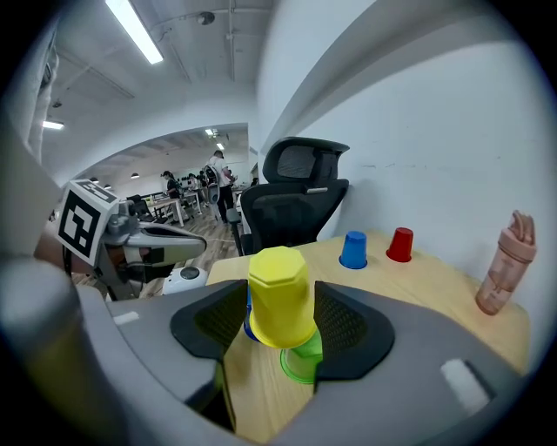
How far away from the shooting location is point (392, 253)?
0.278 m

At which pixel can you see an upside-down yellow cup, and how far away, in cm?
(278,297), 8.2 cm

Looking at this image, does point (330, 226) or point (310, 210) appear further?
point (330, 226)

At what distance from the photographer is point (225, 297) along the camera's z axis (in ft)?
0.223

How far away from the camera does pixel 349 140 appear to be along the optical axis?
0.540m

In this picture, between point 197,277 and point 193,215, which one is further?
point 193,215

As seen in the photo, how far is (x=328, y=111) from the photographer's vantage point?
61.5 cm

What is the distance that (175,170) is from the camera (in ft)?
13.186

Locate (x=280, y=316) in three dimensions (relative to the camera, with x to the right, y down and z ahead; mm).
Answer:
(0, 75, 86)

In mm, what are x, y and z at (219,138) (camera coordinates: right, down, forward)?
(-2168, -2841, 4050)

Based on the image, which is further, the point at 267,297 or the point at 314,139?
the point at 314,139

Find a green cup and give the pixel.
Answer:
(302, 363)

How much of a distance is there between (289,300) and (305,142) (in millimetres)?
386

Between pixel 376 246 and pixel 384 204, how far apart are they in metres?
0.195

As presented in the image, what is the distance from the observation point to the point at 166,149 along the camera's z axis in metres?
3.673

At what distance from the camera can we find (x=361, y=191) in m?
0.536

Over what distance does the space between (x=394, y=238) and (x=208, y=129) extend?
3.220 m

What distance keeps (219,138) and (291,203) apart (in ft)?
16.492

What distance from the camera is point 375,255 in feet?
1.014
